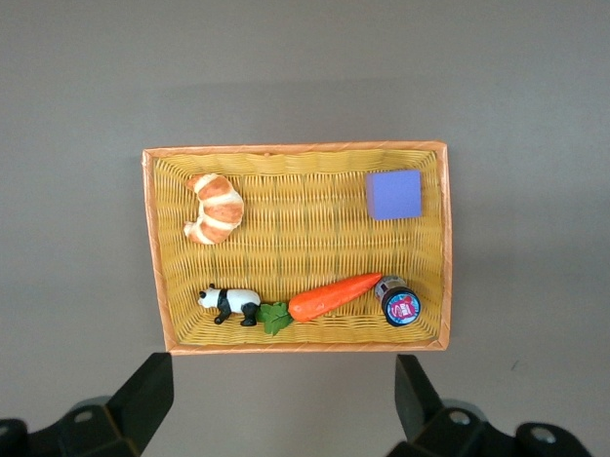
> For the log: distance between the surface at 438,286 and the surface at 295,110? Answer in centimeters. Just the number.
31.8
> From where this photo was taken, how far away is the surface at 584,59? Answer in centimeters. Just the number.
52.7
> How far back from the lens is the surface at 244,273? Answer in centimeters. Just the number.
56.7
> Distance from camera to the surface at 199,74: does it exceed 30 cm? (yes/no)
Yes
